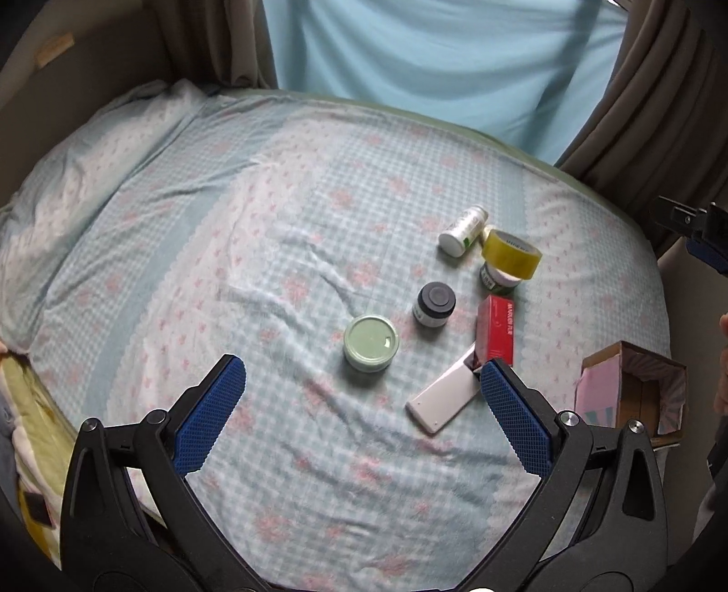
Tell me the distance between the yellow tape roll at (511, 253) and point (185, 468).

I'd say 42.5 cm.

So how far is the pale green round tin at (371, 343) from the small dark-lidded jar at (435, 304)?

They're about 10.1 cm apart.

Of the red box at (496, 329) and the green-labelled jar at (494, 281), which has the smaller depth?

Should be the red box.

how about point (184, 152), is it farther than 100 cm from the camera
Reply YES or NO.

NO.

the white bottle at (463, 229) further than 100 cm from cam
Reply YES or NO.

NO.

